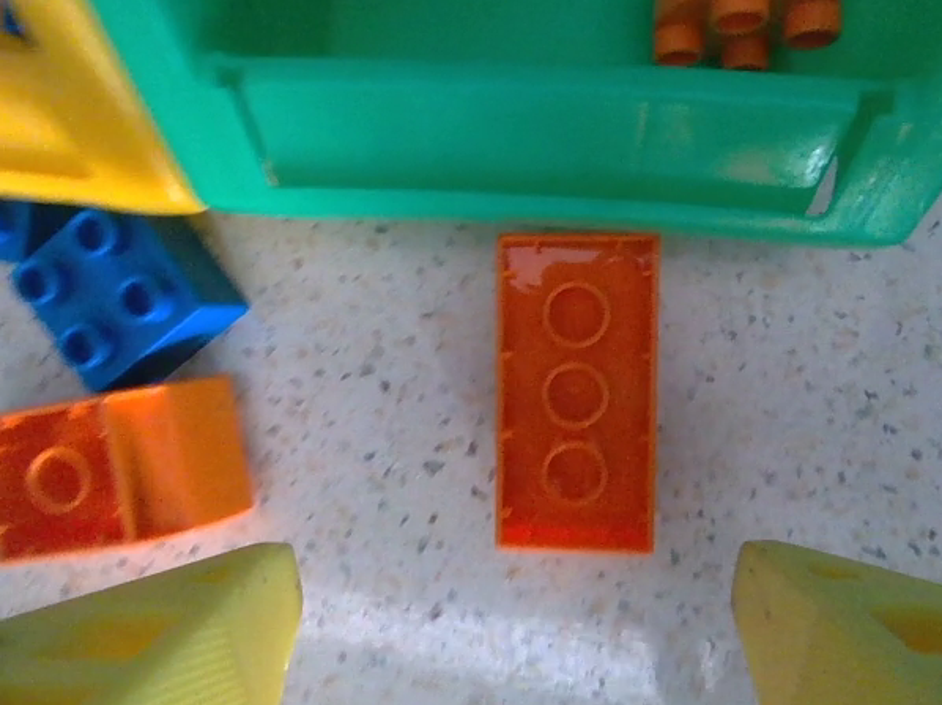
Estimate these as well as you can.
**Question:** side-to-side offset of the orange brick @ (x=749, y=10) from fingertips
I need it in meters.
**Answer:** Around 0.037 m to the right.

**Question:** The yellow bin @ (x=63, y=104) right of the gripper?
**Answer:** no

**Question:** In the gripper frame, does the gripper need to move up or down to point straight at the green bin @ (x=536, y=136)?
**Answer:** Go up.

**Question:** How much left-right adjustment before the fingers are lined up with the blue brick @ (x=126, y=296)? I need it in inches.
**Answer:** Looks like 3.0 in to the left.

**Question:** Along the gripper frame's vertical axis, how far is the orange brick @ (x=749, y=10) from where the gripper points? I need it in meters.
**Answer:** Move 0.077 m up.

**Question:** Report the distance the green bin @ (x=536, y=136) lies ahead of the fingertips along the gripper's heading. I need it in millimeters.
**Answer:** About 29 mm along the axis.

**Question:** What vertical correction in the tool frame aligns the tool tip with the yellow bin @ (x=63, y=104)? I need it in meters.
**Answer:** The gripper should go 0.064 m up.

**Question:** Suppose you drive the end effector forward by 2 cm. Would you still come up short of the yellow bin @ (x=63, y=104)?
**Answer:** yes

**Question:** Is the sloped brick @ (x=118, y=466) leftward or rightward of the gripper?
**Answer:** Going by the photo, left.

